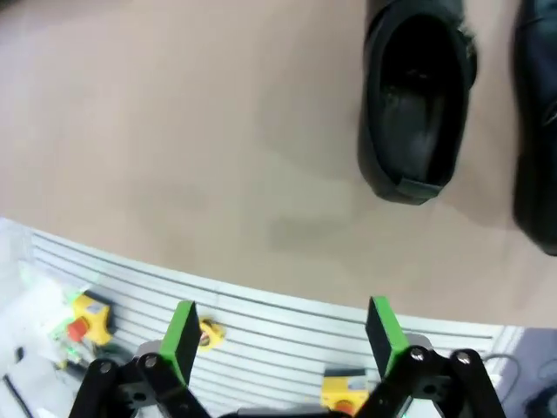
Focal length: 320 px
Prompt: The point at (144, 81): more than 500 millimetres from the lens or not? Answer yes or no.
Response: No

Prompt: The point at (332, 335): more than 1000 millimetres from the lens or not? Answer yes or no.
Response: No

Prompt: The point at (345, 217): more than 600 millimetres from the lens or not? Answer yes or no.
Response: No

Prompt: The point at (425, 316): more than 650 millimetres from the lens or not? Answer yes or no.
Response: No

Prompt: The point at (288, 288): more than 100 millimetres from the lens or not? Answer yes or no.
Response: Yes

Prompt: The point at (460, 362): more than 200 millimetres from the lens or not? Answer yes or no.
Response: No

